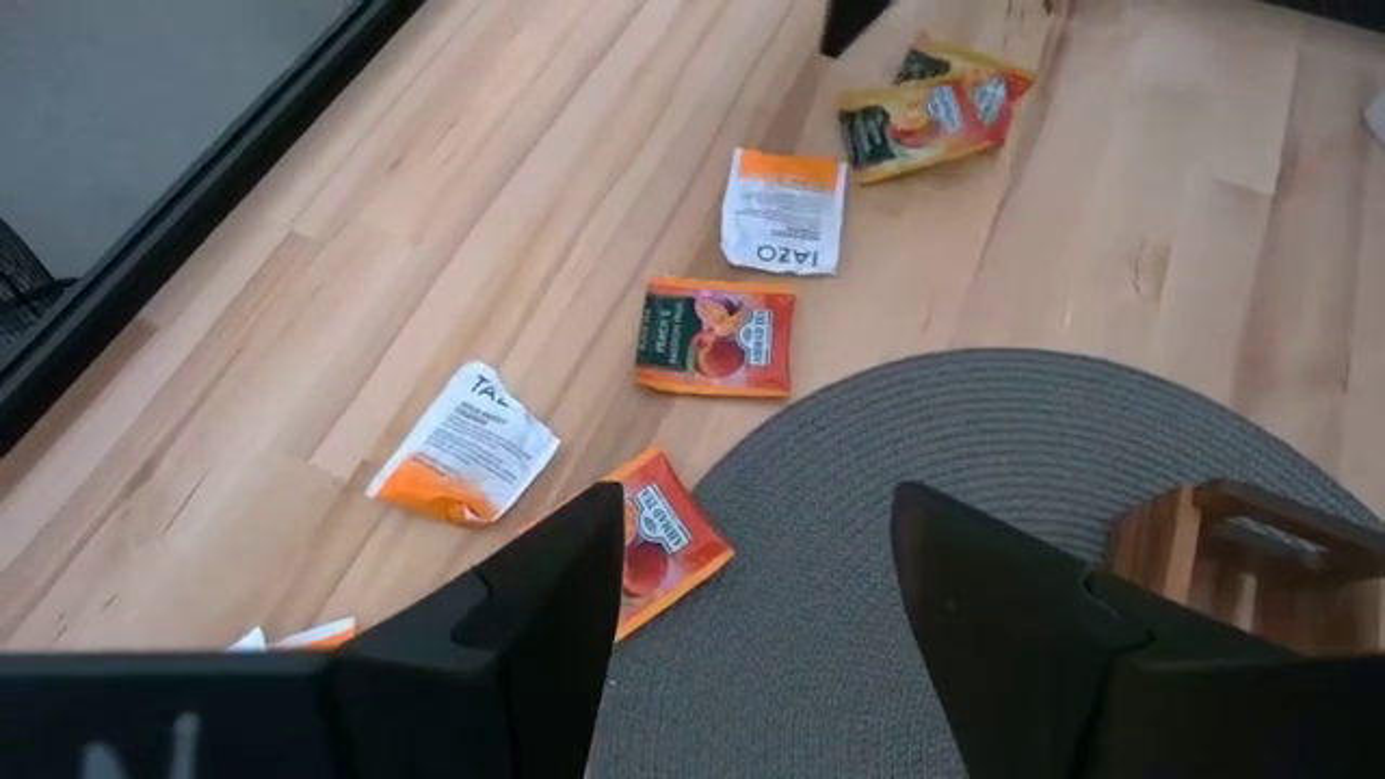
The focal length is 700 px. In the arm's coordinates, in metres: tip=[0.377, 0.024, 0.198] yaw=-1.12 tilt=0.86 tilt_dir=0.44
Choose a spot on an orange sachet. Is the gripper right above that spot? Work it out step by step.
Orange sachet: at (715, 325)
Spot straight below the gripper: (718, 681)
Error right in the image ~ -0.001 m
Error up in the image ~ 0.164 m
Image right, in the arm's axes = (cos(yaw), sin(yaw)) = (cos(-1.12), sin(-1.12)) = (0.436, -0.900)
Image up, in the arm's axes = (-sin(yaw), cos(yaw)) = (0.900, 0.436)
Move = error right * image right + error up * image up = -0.001 * (0.436, -0.900) + 0.164 * (0.900, 0.436) = (0.147, 0.072) m
Goal = tip + move = (0.377, 0.024) + (0.147, 0.072) = (0.524, 0.096) m
Distance to move = sqrt(0.147**2 + 0.072**2) = 0.164 m
Lined up (within 0.02 m)? 0.164 >= 0.02, so no
